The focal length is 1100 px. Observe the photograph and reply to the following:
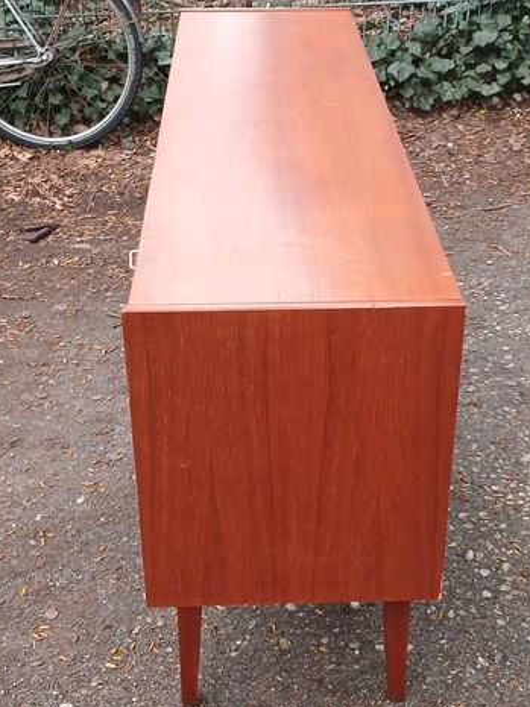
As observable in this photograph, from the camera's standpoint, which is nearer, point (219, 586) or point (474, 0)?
point (219, 586)

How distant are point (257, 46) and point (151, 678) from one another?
1870mm

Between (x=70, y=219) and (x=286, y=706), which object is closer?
(x=286, y=706)

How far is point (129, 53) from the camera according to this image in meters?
5.18

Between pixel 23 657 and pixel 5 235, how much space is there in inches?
97.3

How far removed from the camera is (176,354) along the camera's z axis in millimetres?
1916

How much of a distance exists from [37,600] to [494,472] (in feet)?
4.30

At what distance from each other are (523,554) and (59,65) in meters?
3.55

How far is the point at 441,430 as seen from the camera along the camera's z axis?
6.51 ft

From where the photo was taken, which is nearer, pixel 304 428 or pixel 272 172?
pixel 304 428

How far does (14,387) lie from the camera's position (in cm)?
360

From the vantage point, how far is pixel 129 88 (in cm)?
525

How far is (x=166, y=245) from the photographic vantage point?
2.15 meters

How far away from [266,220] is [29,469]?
132 centimetres

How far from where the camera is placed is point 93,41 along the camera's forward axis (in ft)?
17.5

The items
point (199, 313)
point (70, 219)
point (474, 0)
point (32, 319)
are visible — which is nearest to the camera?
point (199, 313)

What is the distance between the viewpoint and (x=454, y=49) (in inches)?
226

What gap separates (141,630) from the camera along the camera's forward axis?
259 centimetres

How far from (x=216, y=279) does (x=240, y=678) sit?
984 mm

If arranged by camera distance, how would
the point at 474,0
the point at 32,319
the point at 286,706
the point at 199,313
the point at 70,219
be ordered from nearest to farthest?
the point at 199,313
the point at 286,706
the point at 32,319
the point at 70,219
the point at 474,0

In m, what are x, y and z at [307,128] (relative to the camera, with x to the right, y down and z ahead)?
(0.10, -0.54, 2.70)

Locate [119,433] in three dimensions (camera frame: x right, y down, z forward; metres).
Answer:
(-0.44, 0.24, 3.34)

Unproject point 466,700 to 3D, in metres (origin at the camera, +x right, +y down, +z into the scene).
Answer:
(0.45, 0.77, 2.39)
